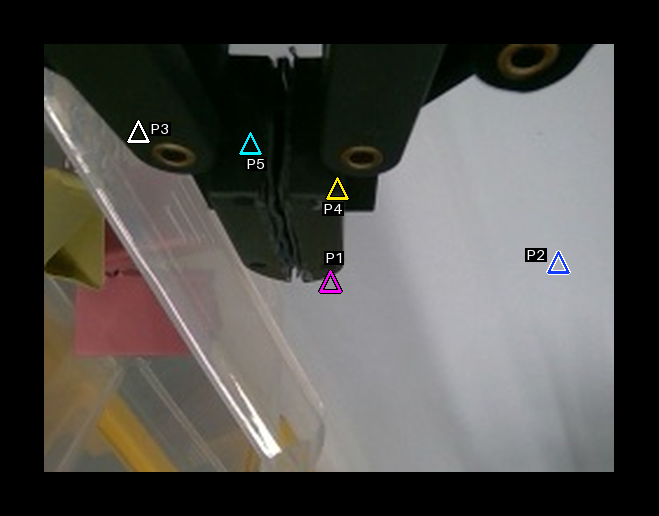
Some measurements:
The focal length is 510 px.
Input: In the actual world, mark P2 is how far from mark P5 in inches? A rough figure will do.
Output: 11
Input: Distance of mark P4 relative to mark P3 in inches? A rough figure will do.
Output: 1
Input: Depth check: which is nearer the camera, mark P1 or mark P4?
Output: mark P4
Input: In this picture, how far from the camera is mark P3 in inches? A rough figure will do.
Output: 3
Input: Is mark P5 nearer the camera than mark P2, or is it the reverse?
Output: mark P5
